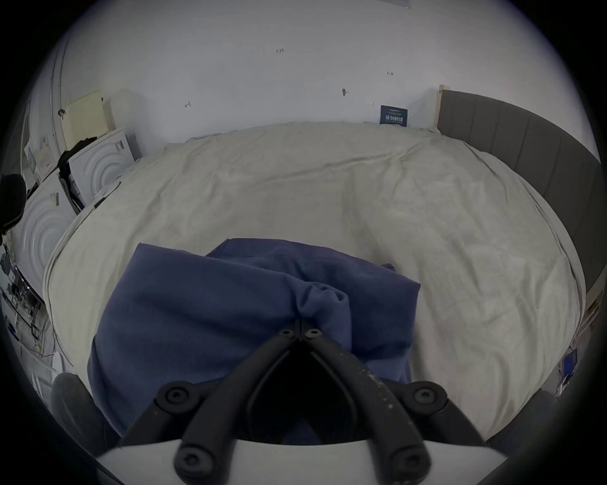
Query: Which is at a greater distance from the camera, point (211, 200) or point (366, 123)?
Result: point (366, 123)
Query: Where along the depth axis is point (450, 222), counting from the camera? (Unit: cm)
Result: 18.9 cm
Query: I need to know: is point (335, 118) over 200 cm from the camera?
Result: no
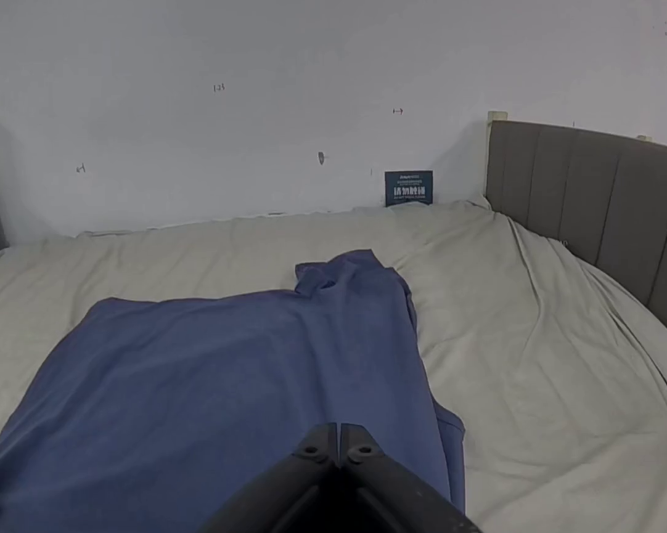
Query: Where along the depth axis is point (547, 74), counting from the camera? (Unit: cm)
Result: 103.9 cm
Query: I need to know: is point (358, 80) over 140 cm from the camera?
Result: no
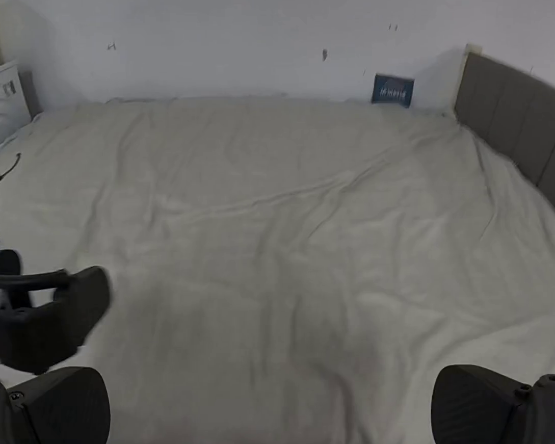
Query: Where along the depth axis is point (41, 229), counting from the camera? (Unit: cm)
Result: 46.3 cm
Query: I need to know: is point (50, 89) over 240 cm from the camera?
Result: no
